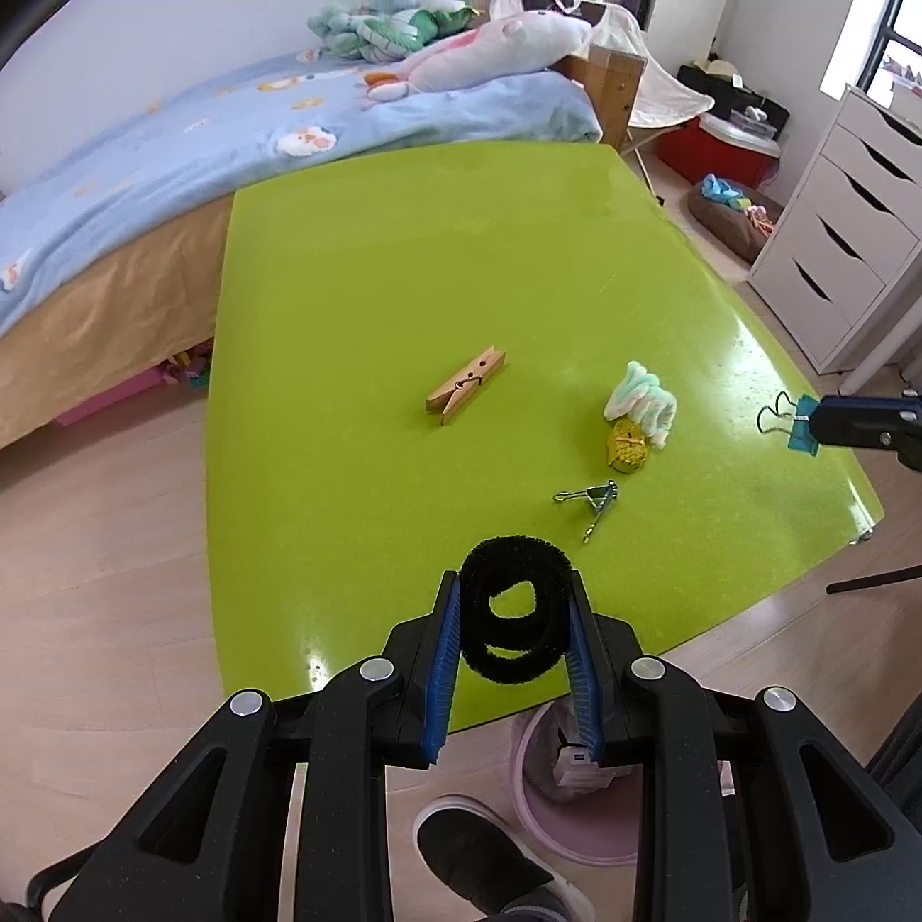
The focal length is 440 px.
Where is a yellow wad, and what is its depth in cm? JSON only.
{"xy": [626, 445], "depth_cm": 23.7}
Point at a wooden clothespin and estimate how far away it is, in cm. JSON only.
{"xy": [467, 384], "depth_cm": 24.6}
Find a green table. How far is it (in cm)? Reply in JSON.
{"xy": [437, 270], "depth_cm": 30.8}
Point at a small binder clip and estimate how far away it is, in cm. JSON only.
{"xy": [596, 498], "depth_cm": 23.4}
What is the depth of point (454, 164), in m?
0.403
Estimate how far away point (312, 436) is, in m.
0.234
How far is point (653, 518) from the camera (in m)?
0.233
